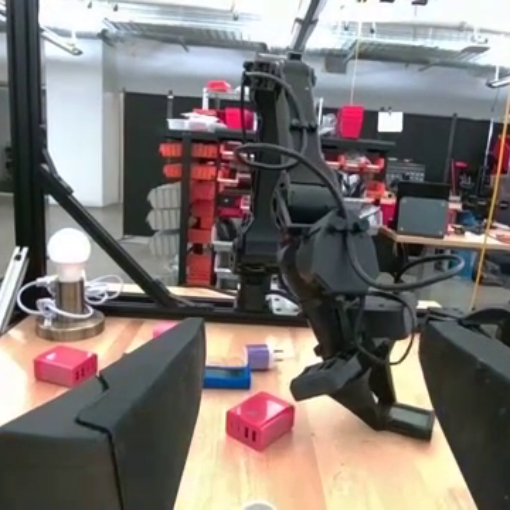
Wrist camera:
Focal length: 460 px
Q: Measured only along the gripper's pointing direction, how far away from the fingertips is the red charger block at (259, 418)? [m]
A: 0.264 metres
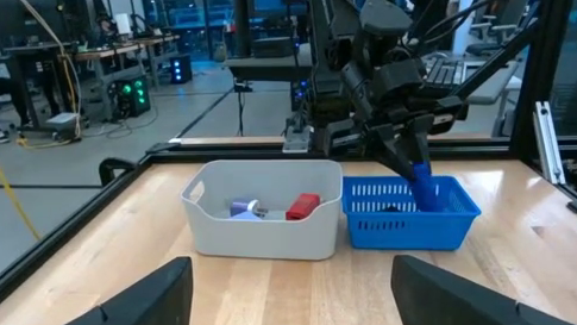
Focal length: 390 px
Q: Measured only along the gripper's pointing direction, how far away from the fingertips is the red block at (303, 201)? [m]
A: 0.379 metres
